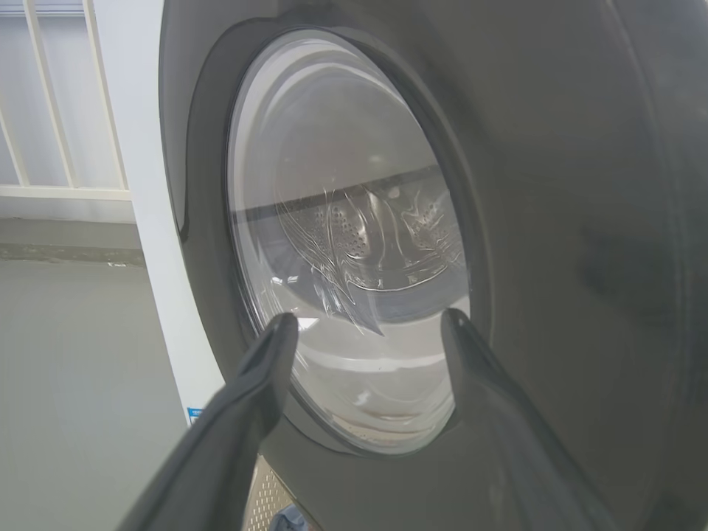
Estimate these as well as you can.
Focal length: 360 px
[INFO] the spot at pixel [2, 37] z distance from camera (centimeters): 109.1
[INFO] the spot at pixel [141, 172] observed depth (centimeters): 41.7
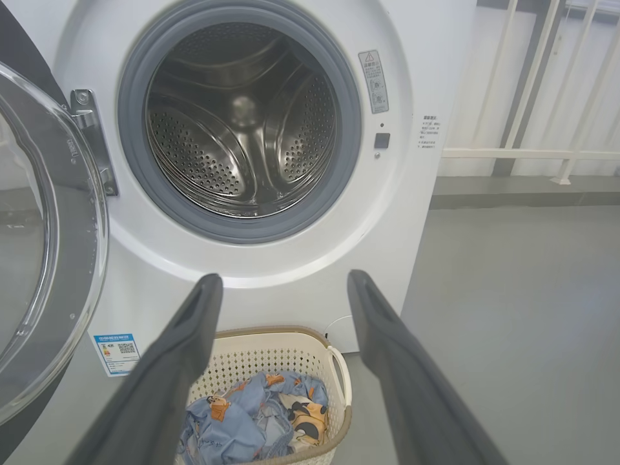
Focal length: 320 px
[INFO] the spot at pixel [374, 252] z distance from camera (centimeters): 55.1
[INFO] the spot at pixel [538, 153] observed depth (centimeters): 145.6
